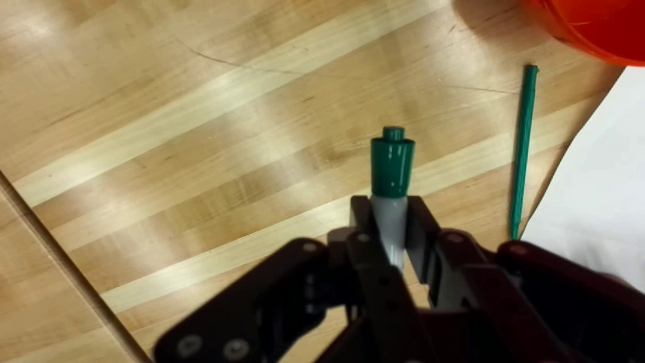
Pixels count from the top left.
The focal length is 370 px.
Can you tell me which is farther away, the green stick at (523, 152) or the marker at (392, 168)?
(A) the green stick
(B) the marker
(A) the green stick

Work out how far pixel (302, 79) is from the camera's viewpoint.
(A) 28.5 centimeters
(B) 50.3 centimeters
(A) 28.5 centimeters

In the actual world, the marker at (392, 168) is how far from the green stick at (523, 152)?
(A) 18.5 centimeters
(B) 4.1 centimeters
(C) 8.7 centimeters
(A) 18.5 centimeters

In this picture, how far from the camera is pixel (490, 231)?
(A) 16.7 centimeters
(B) 32.0 centimeters
(C) 8.7 centimeters
(B) 32.0 centimeters

